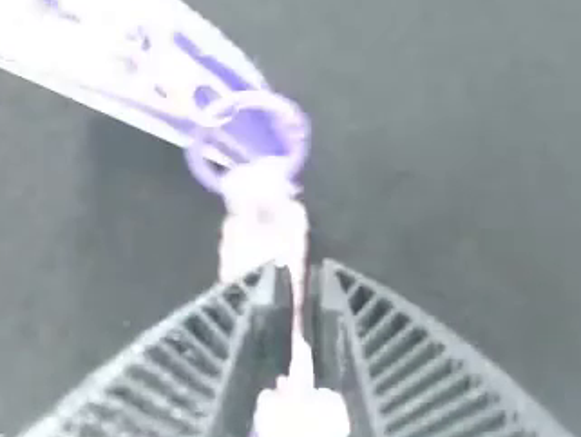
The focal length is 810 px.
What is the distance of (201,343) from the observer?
0.11m

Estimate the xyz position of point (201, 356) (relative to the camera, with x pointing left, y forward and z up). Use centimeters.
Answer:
(1.2, 11.2, -1.8)

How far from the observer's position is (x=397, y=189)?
339 millimetres

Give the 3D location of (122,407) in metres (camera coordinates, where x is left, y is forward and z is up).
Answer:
(0.019, 0.101, -0.022)

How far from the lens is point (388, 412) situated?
102 mm

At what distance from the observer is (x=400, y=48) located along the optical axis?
14.53 inches

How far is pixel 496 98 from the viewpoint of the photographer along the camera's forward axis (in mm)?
355

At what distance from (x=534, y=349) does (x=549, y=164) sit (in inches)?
3.18

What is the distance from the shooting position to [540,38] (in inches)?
14.45

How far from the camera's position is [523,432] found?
0.09m

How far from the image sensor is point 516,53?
36.4 centimetres

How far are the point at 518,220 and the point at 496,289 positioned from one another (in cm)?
3.2

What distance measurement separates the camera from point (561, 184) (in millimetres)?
336

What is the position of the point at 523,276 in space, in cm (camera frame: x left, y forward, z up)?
(-9.3, 32.1, -2.3)
